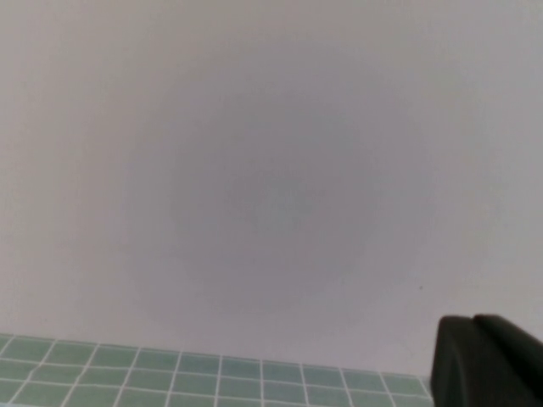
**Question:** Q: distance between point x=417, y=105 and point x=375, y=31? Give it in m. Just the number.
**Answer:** 0.089

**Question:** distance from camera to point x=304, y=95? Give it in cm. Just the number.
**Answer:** 54.3

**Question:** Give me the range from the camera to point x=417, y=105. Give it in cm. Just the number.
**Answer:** 54.8

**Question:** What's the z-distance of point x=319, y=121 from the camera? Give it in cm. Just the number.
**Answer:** 55.0

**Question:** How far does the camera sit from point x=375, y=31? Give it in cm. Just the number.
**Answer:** 52.8

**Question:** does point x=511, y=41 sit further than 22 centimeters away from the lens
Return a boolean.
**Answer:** True

